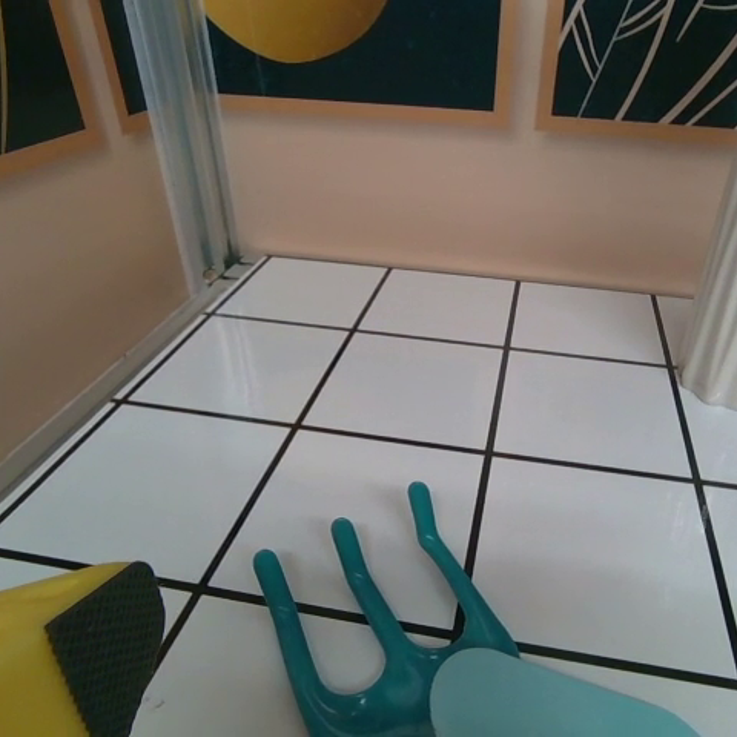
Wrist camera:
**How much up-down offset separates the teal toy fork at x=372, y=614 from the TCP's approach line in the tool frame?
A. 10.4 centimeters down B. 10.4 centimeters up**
A. 10.4 centimeters down

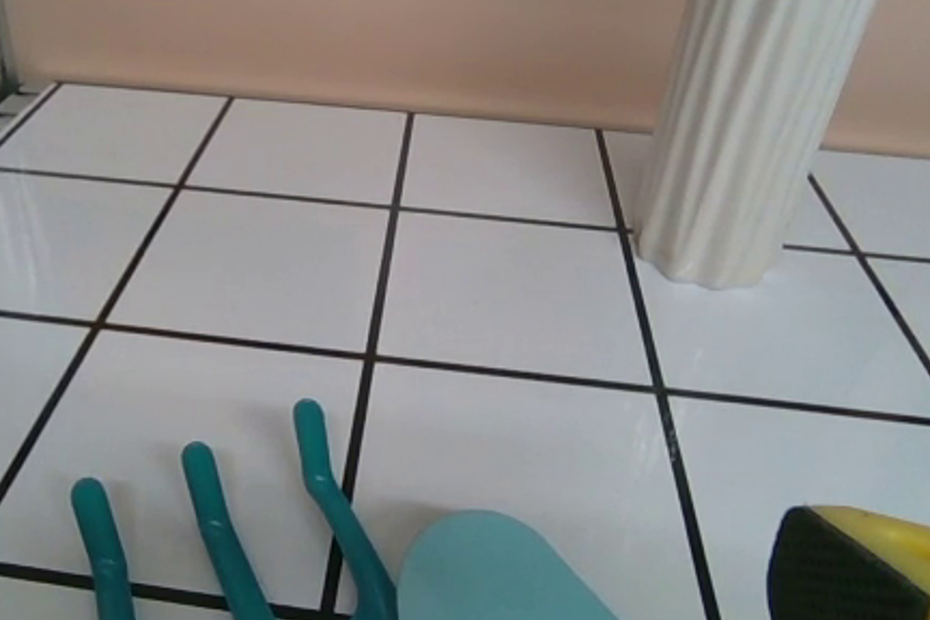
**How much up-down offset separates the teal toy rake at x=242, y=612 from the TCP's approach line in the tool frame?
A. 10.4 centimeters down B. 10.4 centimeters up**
A. 10.4 centimeters down

